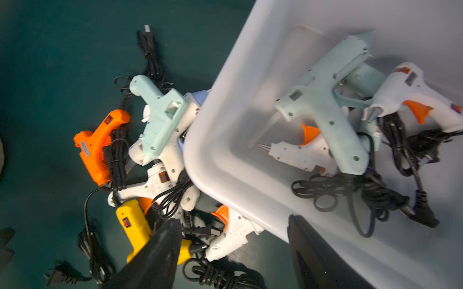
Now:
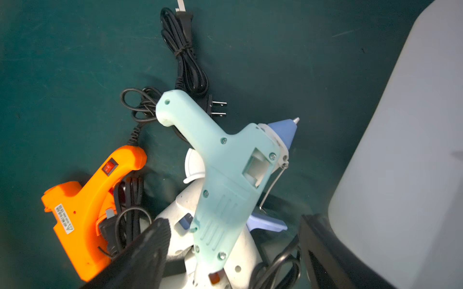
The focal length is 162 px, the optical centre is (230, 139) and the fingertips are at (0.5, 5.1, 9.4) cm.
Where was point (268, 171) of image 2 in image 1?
[177, 111]
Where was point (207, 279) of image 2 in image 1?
[158, 178]
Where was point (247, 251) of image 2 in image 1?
[178, 161]
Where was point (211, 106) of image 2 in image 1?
[163, 84]
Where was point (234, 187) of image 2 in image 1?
[160, 118]
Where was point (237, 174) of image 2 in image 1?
[162, 112]
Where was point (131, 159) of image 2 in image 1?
[120, 116]
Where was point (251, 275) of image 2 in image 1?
[180, 174]
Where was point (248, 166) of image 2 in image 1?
[168, 108]
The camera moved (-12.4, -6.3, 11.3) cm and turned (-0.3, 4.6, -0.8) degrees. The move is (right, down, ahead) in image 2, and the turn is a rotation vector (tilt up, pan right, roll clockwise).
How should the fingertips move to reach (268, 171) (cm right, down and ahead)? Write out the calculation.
Match in image 1: (177, 111)
Lens distortion: small
Corrected for the turn = (177, 111) rotated by (0.3, -4.6, 0.8) degrees = (163, 108)
Parallax in x = 163 - 268 = -105 px
Pixels from centre = 163 - 230 = -67 px
Depth = (focal length · move right - pixels from centre · move ahead) / parallax = (162 · (-12.4) - (-67) · 11.3) / (-105) = (-2008.8 - (-757.1)) / (-105) = -1251.7 / (-105) = 11.9 cm
Right of the camera ≈ 2.8 cm
Down from the camera ≈ 2.2 cm
From the fingertips = (right, down, depth) - fingertips = (2.8, 2.2, 11.9) - (0.5, 5.1, 9.4) = (2.3, -2.9, 2.5) cm
Would the fingertips close on that exact spot? no
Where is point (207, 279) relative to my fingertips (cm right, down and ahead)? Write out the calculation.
Match in image 1: (158, 178)
Lens distortion: small
Corrected for the turn = (158, 178) rotated by (0.3, -4.6, 0.8) degrees = (141, 178)
Parallax in y = 178 - 279 = -101 px
Pixels from centre = 178 - 139 = 39 px
Depth = (focal length · move down - pixels from centre · move ahead) / parallax = (162 · (-6.3) - 39 · 11.3) / (-101) = (-1020.6 - 440.7) / (-101) = -1461.3 / (-101) = 14.5 cm
Right of the camera ≈ -2.0 cm
Down from the camera ≈ 11.7 cm
From the fingertips = (right, down, depth) - fingertips = (-2.0, 11.7, 14.5) - (0.5, 5.1, 9.4) = (-2.5, 6.6, 5.1) cm
Would the fingertips close on that exact spot? no
